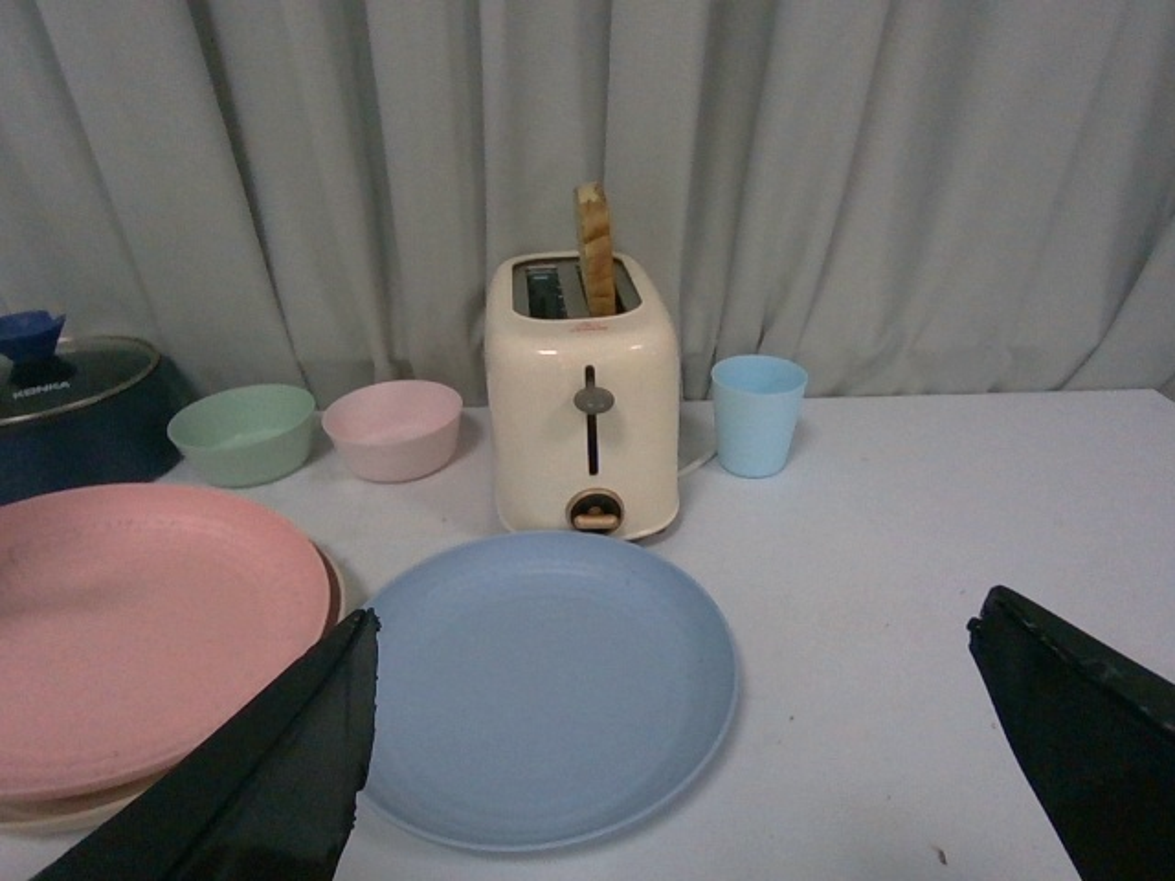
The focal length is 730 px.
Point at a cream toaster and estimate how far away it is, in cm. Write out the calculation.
Location: (584, 386)
Opposite edges: (489, 395), (678, 395)
Span in pixels = 678 - 489 = 189 px
Real span: about 12.5 cm
Depth = focal length * real span / span in pixels = 730 * 12.5 / 189 = 48.3 cm
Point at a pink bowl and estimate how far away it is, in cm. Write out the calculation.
Location: (377, 426)
Opposite edges: (325, 431), (458, 431)
Span in pixels = 458 - 325 = 133 px
Real span: about 11.4 cm
Depth = focal length * real span / span in pixels = 730 * 11.4 / 133 = 62.6 cm
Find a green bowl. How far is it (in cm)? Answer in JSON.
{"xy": [254, 421], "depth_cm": 67.0}
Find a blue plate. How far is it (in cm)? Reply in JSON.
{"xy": [557, 689], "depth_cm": 41.8}
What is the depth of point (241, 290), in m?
0.625
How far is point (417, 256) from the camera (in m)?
0.616
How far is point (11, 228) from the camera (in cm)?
60.1
